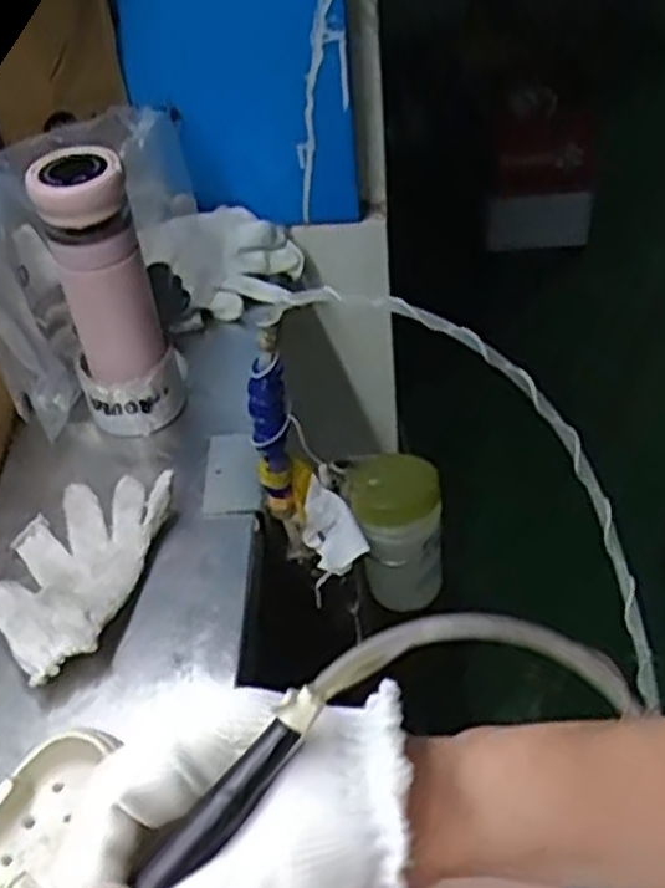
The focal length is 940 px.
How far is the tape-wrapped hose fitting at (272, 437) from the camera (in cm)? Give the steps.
Edge pixels: (260, 344), (302, 519)
Actual span ≈ 12.7 cm
Apparent span = √((302 − 260)² + (519 − 344)²) = 180 px
Depth = focal length × actual span / apparent span = 940 × 12.7 / 180 = 66.3 cm
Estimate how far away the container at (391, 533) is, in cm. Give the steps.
Edge pixels: (385, 453), (410, 612)
Actual span ≈ 14.0 cm
Apparent span = √((410 − 385)² + (612 − 453)²) = 161 px
Depth = focal length × actual span / apparent span = 940 × 14.0 / 161 = 81.7 cm
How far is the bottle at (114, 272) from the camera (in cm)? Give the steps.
Edge pixels: (63, 148), (150, 435)
Actual span ≈ 23.5 cm
Apparent span = √((150 − 63)² + (435 − 148)²) = 300 px
Depth = focal length × actual span / apparent span = 940 × 23.5 / 300 = 73.6 cm
